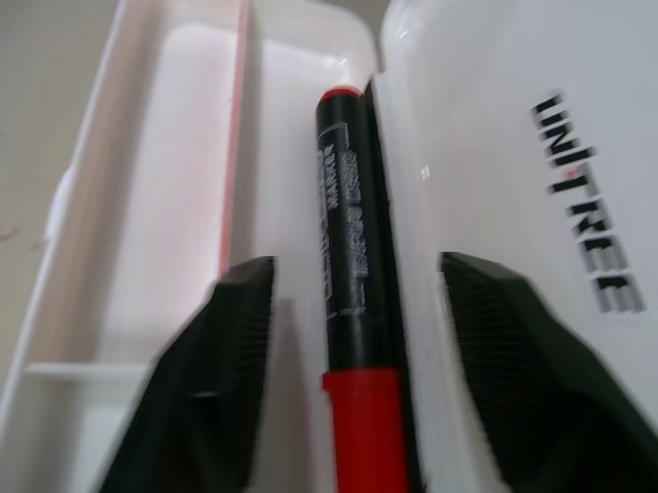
i need the depth for the spot at pixel column 445, row 272
[centimetres] Number only. 10.4
Between the spot at pixel column 629, row 271 and the spot at pixel column 58, row 403, what's the distance (centimetres)? Number only. 12.5
What's the distance to the spot at pixel column 518, row 210 from the camera position (centimetres)? Number only. 10.1
Need to know if the spot at pixel column 548, row 74 is further from the camera than the spot at pixel column 415, row 220. no
Need depth of the spot at pixel column 321, row 199 from the camera. [centimetres] Number only. 12.7
From the camera, how far is the spot at pixel column 629, row 271 (centimetres)? Number only. 7.8
